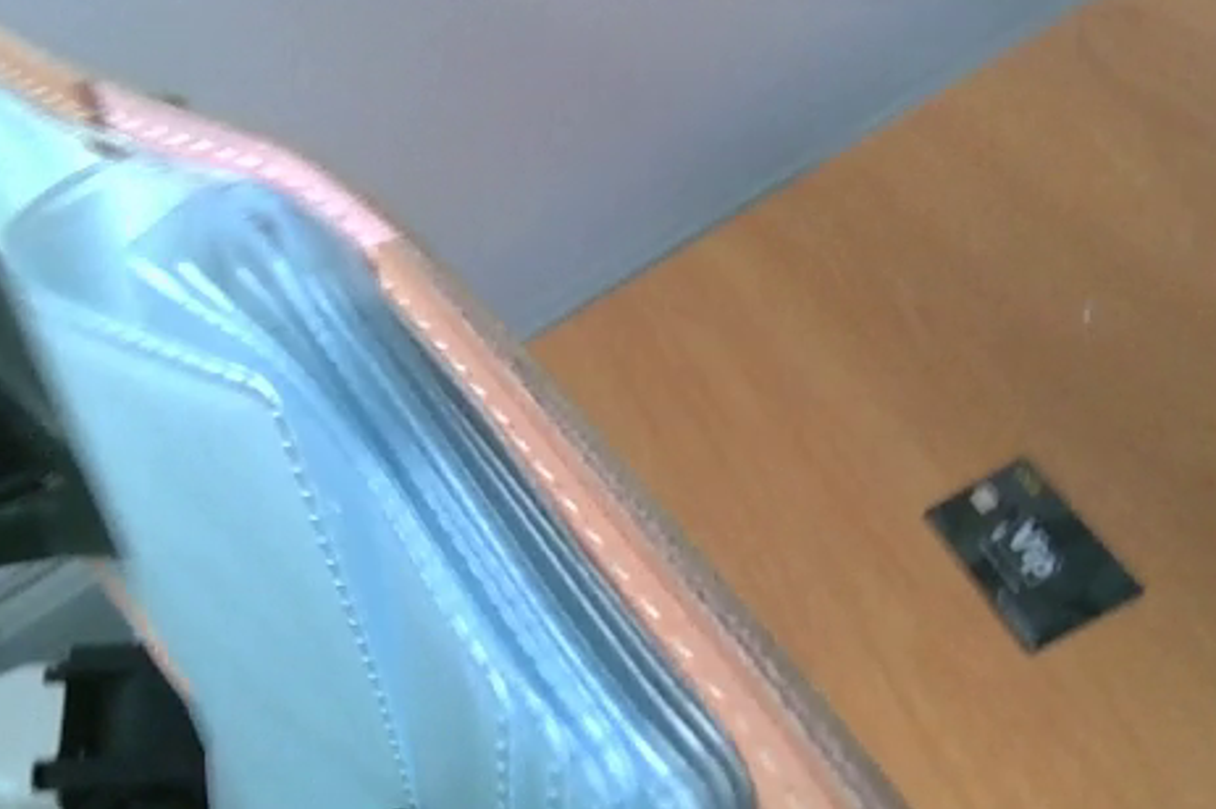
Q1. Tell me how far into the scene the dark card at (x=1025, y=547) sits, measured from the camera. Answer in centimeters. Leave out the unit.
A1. 44.8

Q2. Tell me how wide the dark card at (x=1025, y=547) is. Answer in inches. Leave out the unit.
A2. 2.0

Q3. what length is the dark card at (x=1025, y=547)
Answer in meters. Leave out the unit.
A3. 0.080

